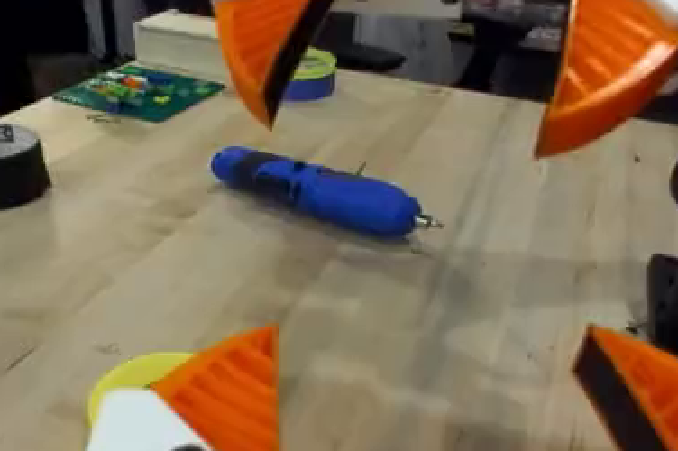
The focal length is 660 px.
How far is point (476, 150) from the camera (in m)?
0.744
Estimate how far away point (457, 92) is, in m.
0.912
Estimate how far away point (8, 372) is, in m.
0.417
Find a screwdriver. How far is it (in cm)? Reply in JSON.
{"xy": [357, 202], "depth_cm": 55.5}
